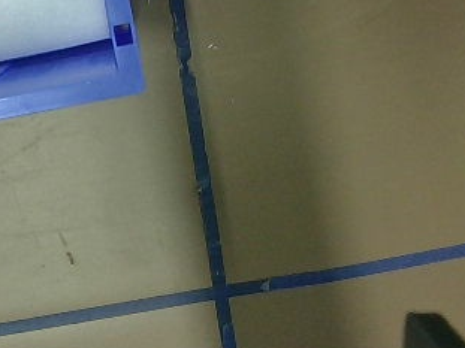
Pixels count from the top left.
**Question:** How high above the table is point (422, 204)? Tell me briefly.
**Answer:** Its height is 0.0 centimetres.

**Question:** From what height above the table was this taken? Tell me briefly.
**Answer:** It's 46.7 centimetres up.

